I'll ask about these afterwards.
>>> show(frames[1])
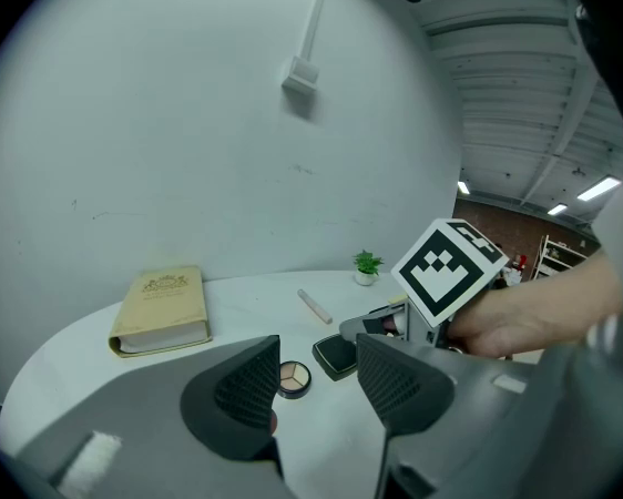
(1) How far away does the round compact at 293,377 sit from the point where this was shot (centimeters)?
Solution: From the viewpoint of this photo, the round compact at 293,377 is 18.1 centimetres away.
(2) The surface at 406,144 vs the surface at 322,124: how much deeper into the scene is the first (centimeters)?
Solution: The depth of the surface at 406,144 minus the depth of the surface at 322,124 comes out to 24.3 centimetres.
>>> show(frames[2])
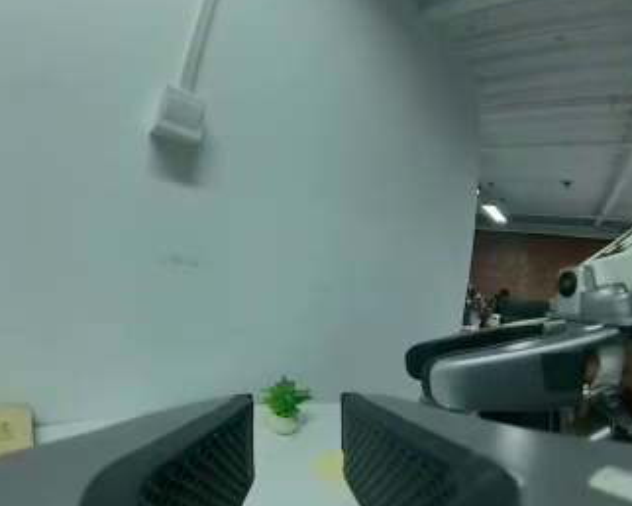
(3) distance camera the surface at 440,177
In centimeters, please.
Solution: The distance between the lens and the surface at 440,177 is 137.6 centimetres.
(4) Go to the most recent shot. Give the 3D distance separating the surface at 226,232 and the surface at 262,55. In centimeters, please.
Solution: The distance of the surface at 226,232 from the surface at 262,55 is about 42.0 centimetres.
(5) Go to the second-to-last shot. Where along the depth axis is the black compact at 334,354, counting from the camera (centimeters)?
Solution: The camera depth at the black compact at 334,354 is 22.4 centimetres.
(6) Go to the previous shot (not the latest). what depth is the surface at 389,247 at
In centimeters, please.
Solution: From the lens, the surface at 389,247 is about 85.3 centimetres away.
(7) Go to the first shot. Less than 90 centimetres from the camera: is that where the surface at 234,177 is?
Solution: Yes.
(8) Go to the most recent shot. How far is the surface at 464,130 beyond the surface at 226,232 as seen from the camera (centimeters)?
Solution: From the camera, the surface at 464,130 is more distant than the surface at 226,232 by 102.6 centimetres.
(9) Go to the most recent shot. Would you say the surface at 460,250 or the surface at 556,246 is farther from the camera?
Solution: Given the surface at 460,250 and the surface at 556,246, the farther one from the lens is the surface at 556,246.
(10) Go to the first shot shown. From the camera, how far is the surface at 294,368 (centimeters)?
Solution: From where the picture was taken, the surface at 294,368 is about 19.4 centimetres away.
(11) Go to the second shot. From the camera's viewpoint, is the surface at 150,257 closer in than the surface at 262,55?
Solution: Yes.
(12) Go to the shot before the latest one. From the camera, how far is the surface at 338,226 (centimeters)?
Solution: From the lens, the surface at 338,226 is about 60.4 centimetres away.
